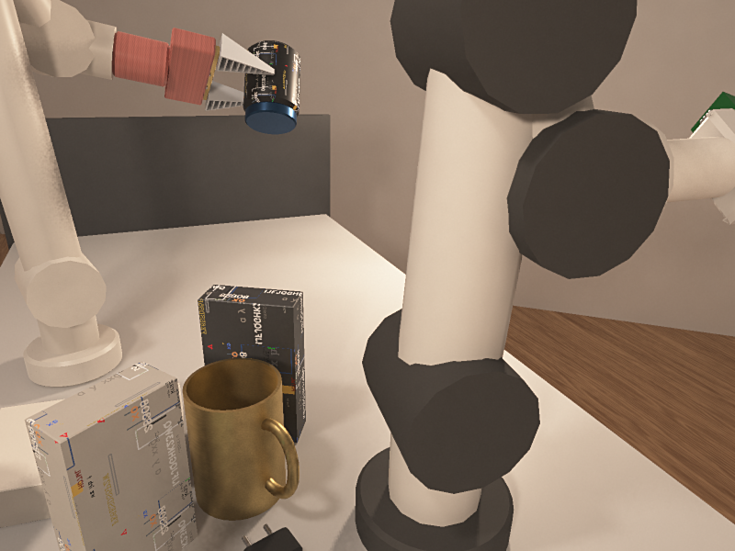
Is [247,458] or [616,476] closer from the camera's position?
[247,458]

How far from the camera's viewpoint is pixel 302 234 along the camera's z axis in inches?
47.51

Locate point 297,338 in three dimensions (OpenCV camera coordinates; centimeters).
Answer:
(-6.9, 6.2, 51.5)

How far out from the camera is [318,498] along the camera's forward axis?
48.2 centimetres

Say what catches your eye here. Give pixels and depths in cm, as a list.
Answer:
- box [117, 465]: 35.3 cm
- mug [239, 438]: 42.6 cm
- jar [274, 91]: 68.5 cm

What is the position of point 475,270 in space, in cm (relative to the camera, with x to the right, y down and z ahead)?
(6.8, -0.3, 33.4)

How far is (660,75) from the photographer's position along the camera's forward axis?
2.326 metres

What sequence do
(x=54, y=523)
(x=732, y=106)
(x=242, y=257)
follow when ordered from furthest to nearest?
(x=242, y=257) > (x=732, y=106) > (x=54, y=523)

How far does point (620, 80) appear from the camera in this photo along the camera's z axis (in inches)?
93.50

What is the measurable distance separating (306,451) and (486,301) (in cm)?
29.1

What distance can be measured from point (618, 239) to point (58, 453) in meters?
0.370

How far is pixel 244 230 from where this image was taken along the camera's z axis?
1221mm

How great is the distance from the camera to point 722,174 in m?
0.376

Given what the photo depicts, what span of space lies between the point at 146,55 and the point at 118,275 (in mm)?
453

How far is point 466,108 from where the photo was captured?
0.991 ft

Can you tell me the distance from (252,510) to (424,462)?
186mm

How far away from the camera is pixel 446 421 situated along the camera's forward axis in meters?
0.351
